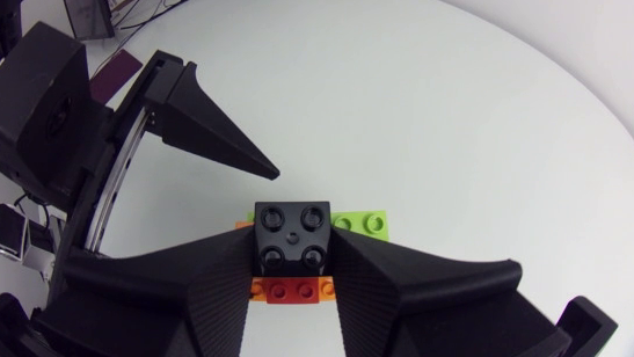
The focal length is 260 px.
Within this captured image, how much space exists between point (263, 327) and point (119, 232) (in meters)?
0.257

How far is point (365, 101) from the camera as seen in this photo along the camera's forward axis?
1.105ft

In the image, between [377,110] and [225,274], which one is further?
[377,110]

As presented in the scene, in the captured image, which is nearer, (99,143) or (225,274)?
(225,274)

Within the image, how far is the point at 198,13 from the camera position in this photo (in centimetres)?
56.3

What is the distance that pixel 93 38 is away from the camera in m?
0.597

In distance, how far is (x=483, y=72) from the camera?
332 millimetres

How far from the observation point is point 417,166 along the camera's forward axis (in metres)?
0.288

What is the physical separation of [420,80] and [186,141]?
12.80 inches

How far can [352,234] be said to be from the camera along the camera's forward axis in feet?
0.306

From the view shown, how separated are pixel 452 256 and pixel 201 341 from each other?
259 mm

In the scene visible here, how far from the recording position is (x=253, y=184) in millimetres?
309

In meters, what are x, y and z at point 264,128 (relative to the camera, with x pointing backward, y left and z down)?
(-0.343, 0.069, -0.067)

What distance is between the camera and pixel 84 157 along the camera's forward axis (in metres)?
0.079

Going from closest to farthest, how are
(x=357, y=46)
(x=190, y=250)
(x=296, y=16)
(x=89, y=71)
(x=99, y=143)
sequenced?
(x=190, y=250)
(x=99, y=143)
(x=357, y=46)
(x=296, y=16)
(x=89, y=71)

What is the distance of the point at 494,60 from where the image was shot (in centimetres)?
34.0

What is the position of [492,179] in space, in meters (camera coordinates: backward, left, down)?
(-0.265, -0.209, 0.004)

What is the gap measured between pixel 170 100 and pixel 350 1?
1.649 ft

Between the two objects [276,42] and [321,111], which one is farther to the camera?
[276,42]

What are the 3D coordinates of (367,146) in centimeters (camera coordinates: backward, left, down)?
(-30.8, -6.1, -3.7)

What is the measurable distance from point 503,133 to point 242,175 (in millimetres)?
347

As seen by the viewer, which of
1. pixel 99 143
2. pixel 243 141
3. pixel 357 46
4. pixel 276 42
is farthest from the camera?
pixel 276 42

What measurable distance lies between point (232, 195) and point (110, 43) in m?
0.894
